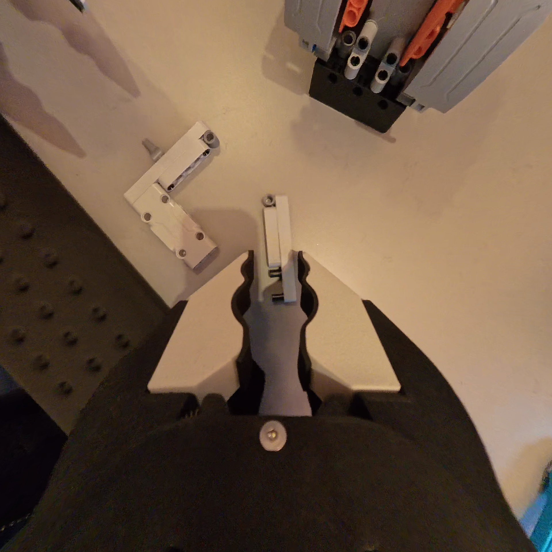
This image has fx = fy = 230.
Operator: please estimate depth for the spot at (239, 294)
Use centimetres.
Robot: about 9.8 centimetres
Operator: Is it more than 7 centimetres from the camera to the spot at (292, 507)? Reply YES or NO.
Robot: NO
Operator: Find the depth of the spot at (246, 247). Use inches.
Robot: about 6.2 inches
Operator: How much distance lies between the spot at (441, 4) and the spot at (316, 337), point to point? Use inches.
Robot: about 5.1 inches
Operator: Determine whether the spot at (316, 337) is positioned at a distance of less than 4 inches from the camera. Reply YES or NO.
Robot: YES
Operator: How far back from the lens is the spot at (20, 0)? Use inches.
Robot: about 5.8 inches
